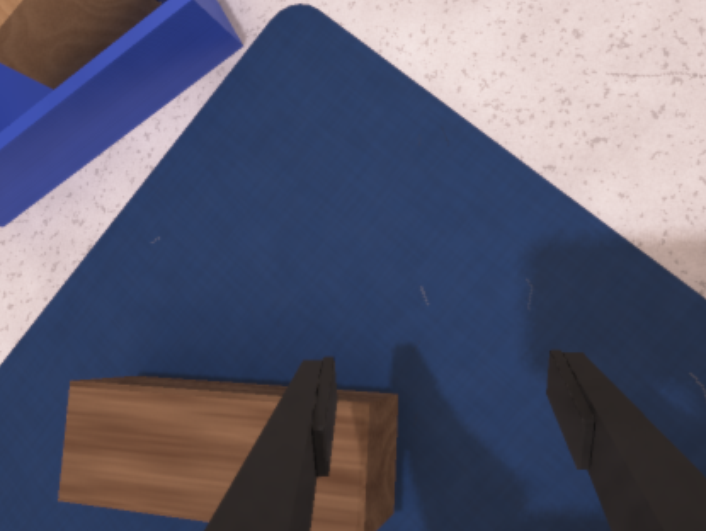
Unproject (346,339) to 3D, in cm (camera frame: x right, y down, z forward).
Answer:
(-0.2, 2.3, 19.2)

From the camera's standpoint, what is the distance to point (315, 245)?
0.653 feet

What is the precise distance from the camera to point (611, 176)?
17.4 centimetres

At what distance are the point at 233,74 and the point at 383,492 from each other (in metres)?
0.145

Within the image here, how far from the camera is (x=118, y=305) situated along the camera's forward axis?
0.221m

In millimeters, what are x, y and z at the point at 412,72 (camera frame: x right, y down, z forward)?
(19, -62, 198)

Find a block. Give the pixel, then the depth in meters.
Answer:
(208, 445), 0.168 meters

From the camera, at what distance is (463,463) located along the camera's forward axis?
6.94 inches

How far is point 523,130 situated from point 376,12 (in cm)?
6.4

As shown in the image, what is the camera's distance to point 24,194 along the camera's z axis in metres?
0.233

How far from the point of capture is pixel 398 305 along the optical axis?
0.188 m

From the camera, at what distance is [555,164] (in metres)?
0.180

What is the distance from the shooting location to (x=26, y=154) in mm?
214
